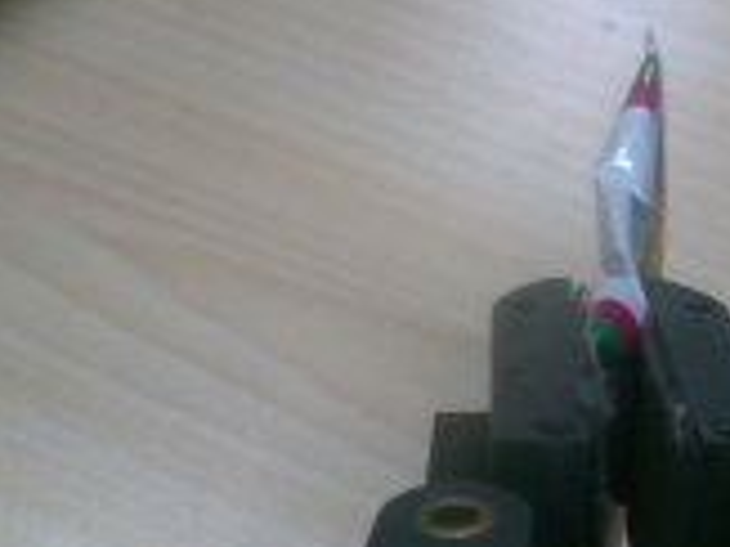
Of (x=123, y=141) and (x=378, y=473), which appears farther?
(x=123, y=141)

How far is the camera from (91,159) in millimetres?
200

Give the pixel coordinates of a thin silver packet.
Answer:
(629,168)

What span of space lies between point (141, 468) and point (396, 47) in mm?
115

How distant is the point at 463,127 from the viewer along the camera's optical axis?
213 mm

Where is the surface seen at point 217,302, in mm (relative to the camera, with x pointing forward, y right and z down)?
(181, -26, 5)

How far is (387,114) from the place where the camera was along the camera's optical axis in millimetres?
214

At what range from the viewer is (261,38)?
0.742 feet

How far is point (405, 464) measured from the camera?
0.534ft

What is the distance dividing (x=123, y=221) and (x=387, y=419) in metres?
0.06

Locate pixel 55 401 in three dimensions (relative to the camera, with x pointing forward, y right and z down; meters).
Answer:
(0.167, -0.049, 0.021)

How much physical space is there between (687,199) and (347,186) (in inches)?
2.88

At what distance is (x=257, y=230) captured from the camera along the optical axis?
0.628 feet

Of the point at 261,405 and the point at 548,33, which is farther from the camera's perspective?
the point at 548,33

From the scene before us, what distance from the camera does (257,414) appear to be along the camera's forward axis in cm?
16.7

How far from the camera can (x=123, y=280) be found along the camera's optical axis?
0.18 metres

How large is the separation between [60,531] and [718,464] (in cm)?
11.2
